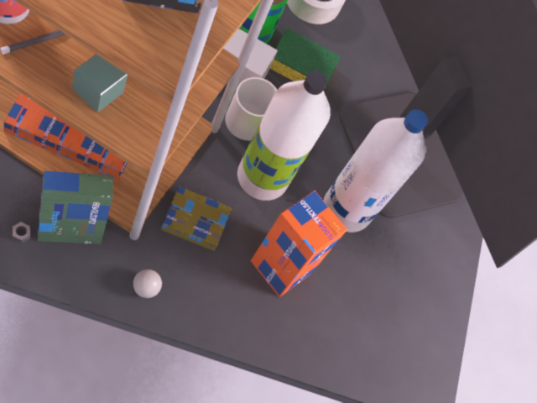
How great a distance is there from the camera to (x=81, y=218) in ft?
4.710

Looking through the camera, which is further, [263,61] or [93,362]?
[93,362]

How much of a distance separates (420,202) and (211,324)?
43.0 centimetres

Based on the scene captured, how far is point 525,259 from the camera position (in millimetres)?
2425

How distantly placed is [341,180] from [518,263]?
1.001 metres

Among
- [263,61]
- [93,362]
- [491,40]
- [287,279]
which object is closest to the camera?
[491,40]

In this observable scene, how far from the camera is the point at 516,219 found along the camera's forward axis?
1442mm

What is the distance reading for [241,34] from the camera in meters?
1.664

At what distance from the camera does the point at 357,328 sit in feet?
5.172

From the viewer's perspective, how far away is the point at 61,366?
2042 millimetres

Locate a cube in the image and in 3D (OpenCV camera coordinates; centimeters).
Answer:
[98, 82], at (-23.0, -16.0, 133.9)

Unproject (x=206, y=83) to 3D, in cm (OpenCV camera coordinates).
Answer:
(-9.0, -17.1, 144.0)

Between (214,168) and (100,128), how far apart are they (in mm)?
303

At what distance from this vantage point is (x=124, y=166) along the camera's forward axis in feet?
5.181

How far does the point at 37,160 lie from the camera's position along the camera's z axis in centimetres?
154.8

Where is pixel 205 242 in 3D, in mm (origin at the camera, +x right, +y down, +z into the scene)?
(-98, 64, 1551)

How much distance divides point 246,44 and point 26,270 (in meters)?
0.470

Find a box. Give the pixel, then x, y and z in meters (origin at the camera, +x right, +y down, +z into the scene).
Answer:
(74, 206), at (-0.274, 0.008, 1.397)

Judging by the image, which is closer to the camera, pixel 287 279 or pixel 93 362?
pixel 287 279
